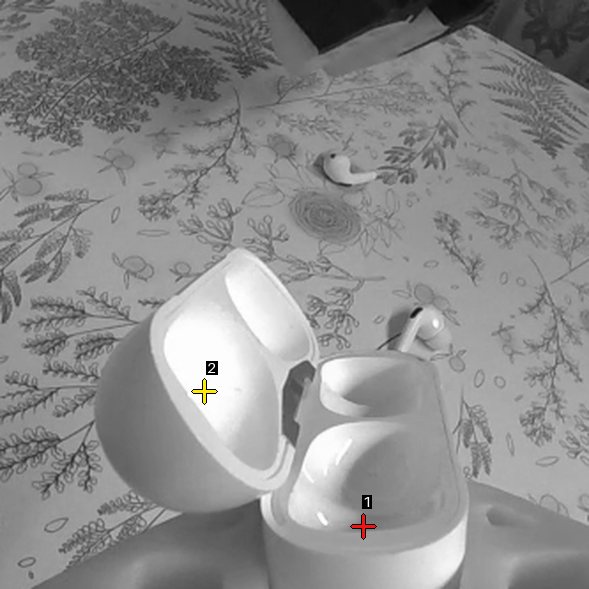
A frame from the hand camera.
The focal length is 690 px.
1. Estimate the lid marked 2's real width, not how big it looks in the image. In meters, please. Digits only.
0.021
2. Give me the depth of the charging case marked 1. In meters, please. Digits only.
0.067
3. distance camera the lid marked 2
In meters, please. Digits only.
0.072
